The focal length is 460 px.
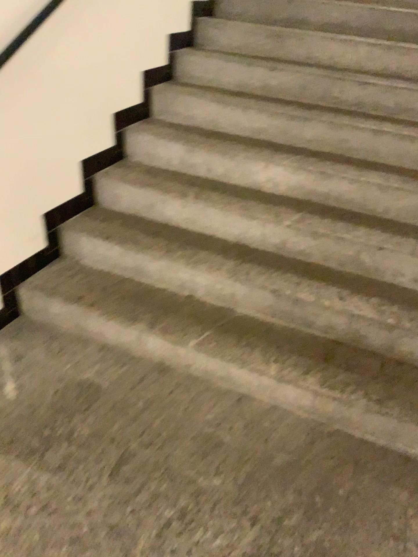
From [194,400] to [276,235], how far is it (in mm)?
823

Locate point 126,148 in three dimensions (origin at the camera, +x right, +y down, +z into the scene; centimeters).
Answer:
(-45, -68, 250)

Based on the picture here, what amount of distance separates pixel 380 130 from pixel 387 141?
0.30 ft

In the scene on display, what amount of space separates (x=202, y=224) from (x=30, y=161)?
0.80 metres

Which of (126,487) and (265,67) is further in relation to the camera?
(265,67)

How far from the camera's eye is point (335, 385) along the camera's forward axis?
167 centimetres

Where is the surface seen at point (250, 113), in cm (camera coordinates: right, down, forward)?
(23, -87, 250)

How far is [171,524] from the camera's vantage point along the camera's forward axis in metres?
1.35

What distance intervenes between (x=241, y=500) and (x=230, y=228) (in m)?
1.16

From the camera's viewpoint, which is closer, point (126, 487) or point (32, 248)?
point (126, 487)

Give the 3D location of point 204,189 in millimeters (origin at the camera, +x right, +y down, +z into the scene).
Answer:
(-18, -418, 2305)

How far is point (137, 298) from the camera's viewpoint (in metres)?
2.02

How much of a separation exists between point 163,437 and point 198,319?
509mm

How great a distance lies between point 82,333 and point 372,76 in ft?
6.82

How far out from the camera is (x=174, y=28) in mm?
2811

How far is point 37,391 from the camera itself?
1.74 metres

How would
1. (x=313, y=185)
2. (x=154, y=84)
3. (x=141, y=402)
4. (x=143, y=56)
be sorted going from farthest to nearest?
(x=154, y=84), (x=143, y=56), (x=313, y=185), (x=141, y=402)

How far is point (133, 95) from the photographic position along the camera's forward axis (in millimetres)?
2480

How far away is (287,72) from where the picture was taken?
2.70 metres

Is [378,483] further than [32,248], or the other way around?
[32,248]

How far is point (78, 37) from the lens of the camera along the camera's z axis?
76.9 inches

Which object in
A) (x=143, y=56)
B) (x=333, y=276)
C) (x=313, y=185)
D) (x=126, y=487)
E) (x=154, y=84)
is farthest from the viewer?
(x=154, y=84)

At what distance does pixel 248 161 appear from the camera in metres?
2.31
